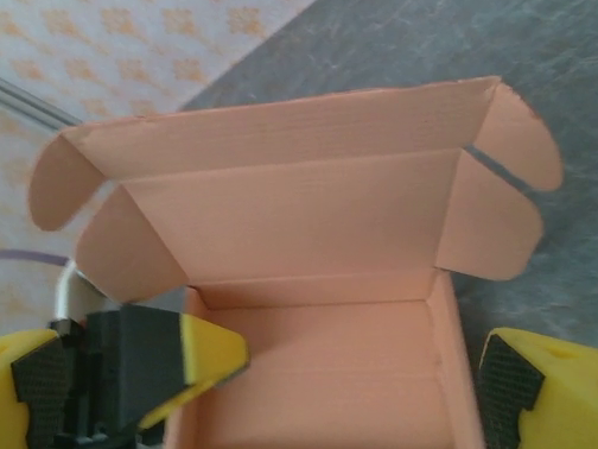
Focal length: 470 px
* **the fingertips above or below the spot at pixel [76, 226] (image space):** below
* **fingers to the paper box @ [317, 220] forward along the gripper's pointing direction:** 4.7 inches
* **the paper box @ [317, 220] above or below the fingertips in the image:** above
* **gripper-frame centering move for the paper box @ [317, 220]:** right 0.8 inches and down 1.6 inches
